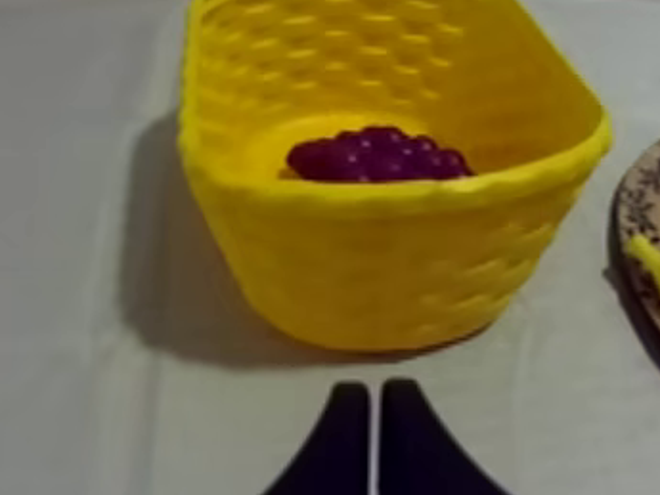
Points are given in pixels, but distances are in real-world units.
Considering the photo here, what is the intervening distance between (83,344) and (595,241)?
0.962ft

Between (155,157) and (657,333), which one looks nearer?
(657,333)

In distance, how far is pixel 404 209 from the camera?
27.7 centimetres

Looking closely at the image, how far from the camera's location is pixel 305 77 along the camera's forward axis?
47.9 cm

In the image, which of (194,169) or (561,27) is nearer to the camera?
(194,169)

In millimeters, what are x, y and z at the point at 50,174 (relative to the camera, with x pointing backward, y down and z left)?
(-465, -48, 185)

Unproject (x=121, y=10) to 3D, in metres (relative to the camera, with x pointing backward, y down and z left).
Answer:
(-0.649, -0.222, 0.196)

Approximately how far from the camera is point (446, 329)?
0.348 meters

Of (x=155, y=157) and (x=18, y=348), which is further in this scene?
(x=155, y=157)

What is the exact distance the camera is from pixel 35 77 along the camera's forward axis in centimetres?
56.2

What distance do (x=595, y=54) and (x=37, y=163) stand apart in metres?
0.452

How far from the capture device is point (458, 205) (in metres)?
0.280

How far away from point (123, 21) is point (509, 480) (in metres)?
0.520

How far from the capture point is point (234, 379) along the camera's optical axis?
1.140 feet

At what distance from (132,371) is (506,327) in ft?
0.619

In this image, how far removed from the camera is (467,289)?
32.6cm

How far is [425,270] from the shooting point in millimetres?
308

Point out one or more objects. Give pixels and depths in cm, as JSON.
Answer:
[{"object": "basket", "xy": [383, 264], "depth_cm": 30.1}]
